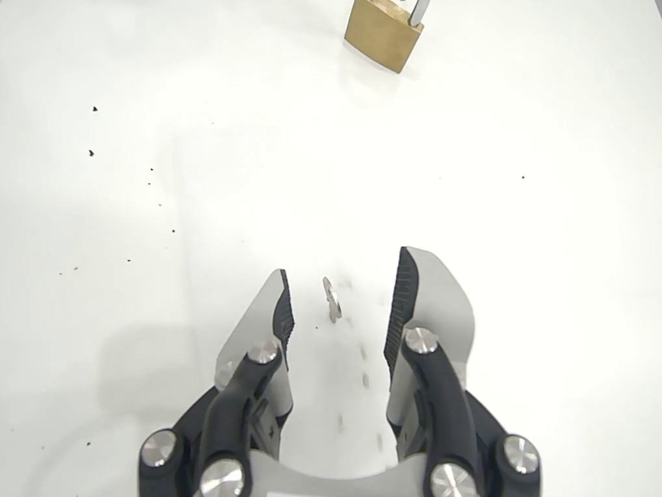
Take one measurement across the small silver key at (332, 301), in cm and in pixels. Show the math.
True span: about 2.3 cm
Edges: (327, 277), (337, 320)
Span in pixels = sqrt((337 - 327)^2 + (320 - 277)^2) = 44 px
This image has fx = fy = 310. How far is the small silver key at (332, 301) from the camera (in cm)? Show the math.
Distance = focal length * true span / span in pixels = 310 * 2.3 / 44 = 16.2 cm
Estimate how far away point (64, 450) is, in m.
0.12
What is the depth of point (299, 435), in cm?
14.5
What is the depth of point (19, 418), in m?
0.12
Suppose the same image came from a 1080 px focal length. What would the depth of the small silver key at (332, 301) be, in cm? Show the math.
Distance = focal length * true span / span in pixels = 1080 * 2.3 / 44 = 56.5 cm
